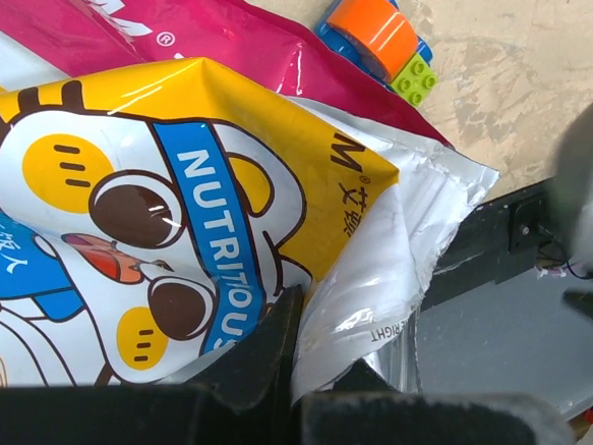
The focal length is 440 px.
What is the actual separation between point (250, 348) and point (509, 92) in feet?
1.370

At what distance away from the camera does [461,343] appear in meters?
0.565

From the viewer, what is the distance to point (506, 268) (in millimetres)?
527

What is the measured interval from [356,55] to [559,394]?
2.539 feet

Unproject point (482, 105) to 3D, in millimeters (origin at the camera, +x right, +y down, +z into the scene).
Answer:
(180, -113, 409)

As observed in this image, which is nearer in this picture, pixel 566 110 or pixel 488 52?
pixel 488 52

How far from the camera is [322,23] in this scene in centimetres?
30.7

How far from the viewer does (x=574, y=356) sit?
719 mm

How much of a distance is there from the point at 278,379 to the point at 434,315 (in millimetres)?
475

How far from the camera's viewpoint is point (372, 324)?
0.089m

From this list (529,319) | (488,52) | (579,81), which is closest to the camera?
(488,52)

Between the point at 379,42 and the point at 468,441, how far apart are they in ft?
0.964

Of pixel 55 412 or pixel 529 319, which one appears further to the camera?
pixel 529 319

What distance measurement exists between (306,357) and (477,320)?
0.531m

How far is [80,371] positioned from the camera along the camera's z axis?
18.6cm

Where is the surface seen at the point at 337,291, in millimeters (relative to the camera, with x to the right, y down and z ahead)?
(9, 16, 98)

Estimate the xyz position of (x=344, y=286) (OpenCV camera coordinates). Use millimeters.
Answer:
(11, 14, 98)

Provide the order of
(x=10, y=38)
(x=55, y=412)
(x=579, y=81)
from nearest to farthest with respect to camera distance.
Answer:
1. (x=55, y=412)
2. (x=10, y=38)
3. (x=579, y=81)

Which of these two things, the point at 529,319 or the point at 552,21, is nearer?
the point at 552,21

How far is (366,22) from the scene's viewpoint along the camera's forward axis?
28.5cm

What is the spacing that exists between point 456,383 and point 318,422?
25.47 inches

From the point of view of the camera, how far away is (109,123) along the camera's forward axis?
0.498 feet

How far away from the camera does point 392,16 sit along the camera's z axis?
0.284 meters
